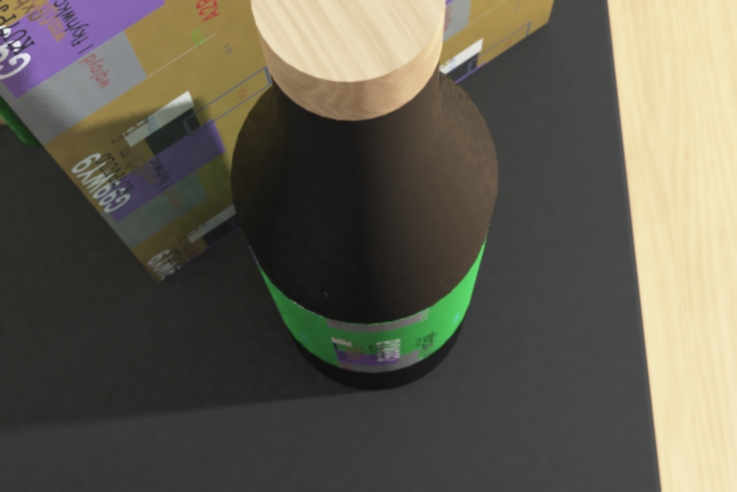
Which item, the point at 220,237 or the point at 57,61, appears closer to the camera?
the point at 57,61

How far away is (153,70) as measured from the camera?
286 mm

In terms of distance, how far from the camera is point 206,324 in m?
0.417

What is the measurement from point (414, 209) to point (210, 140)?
106 mm

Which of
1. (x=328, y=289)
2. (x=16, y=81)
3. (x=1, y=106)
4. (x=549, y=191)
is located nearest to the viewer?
(x=16, y=81)

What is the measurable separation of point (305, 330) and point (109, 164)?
6.7 cm

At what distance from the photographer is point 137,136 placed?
311 mm

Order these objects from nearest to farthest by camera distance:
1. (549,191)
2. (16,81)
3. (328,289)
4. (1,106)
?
(16,81), (328,289), (1,106), (549,191)

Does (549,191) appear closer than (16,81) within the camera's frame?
No

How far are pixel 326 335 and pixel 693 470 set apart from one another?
751mm

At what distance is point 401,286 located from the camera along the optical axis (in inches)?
10.74

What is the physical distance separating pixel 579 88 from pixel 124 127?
187 mm

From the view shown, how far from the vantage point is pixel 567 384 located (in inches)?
16.14

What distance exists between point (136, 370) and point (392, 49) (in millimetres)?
246

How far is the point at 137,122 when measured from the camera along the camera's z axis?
0.998 ft

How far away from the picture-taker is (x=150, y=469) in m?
0.406

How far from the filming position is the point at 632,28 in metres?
1.103

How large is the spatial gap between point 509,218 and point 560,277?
2.6 cm

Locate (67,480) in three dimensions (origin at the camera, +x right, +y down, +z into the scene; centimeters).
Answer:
(-9.6, 7.5, 40.6)

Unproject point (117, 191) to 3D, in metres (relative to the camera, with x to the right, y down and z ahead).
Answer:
(-0.066, -0.014, 0.333)

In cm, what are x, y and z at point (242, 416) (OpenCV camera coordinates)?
(-4.0, 5.5, 41.0)

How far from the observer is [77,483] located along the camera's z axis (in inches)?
15.97

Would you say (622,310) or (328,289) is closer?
(328,289)
